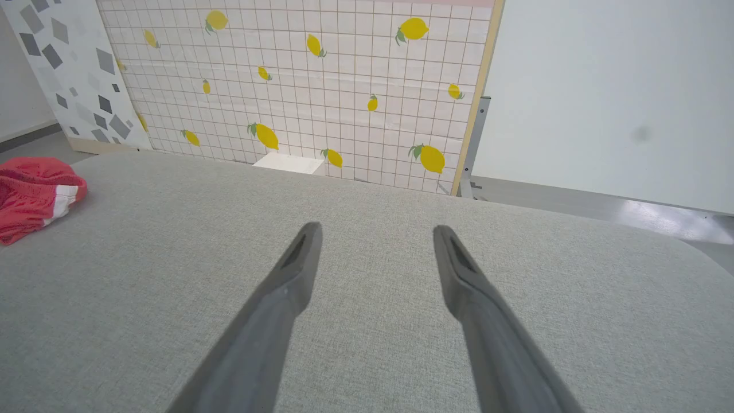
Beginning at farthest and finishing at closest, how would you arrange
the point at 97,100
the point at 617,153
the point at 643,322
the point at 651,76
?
the point at 97,100 → the point at 617,153 → the point at 651,76 → the point at 643,322

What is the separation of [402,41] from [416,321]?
74.5 centimetres

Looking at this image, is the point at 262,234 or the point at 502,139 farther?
the point at 502,139

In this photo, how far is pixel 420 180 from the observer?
958mm

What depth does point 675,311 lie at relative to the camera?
263 millimetres

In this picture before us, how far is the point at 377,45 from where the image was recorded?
77.6 cm

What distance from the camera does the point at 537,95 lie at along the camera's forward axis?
2.950 feet

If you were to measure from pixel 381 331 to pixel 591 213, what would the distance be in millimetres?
1104

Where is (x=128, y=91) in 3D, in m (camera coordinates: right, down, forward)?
(-0.919, -0.442, 1.065)

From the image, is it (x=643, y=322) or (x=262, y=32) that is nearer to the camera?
(x=643, y=322)

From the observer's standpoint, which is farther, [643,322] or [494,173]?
[494,173]

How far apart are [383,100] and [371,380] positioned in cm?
78.5

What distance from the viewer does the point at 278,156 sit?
3.408 feet

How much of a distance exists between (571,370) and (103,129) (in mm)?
1718

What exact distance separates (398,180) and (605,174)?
722mm

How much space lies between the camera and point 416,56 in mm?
767

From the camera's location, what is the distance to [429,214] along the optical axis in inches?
15.18

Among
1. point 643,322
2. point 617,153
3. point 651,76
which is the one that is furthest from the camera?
point 617,153

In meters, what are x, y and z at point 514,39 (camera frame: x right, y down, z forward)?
(0.441, -0.498, 0.838)

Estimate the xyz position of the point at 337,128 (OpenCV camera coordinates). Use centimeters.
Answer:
(-9.6, -25.5, 93.7)

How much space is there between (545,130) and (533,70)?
203 millimetres

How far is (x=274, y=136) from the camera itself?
40.00 inches

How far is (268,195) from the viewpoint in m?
0.406
